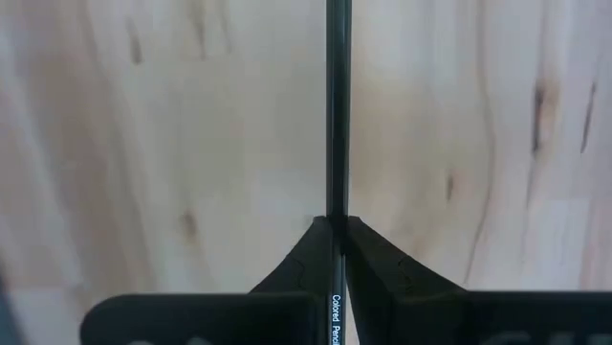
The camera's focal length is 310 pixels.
Operator: Which object has the greater depth, the thin dark pencil at column 337, row 114 or the spot at column 12, row 166?
[a] the thin dark pencil at column 337, row 114 [b] the spot at column 12, row 166
Robot: b
Operator: What depth would a depth sensor at the camera report for the spot at column 26, row 56?
[a] 0.125 m [b] 0.256 m
Robot: a
Operator: how far the thin dark pencil at column 337, row 114 from the spot at column 26, row 56
[a] 0.128 m [b] 0.076 m
Robot: a
Operator: How far is it from the spot at column 12, row 166 over to the spot at column 564, row 186?
[a] 0.365 m [b] 0.247 m [c] 0.167 m [d] 0.113 m
Robot: b
Operator: How much distance separates the camera from the spot at column 491, row 176?
[a] 0.138 m [b] 0.087 m
Robot: a
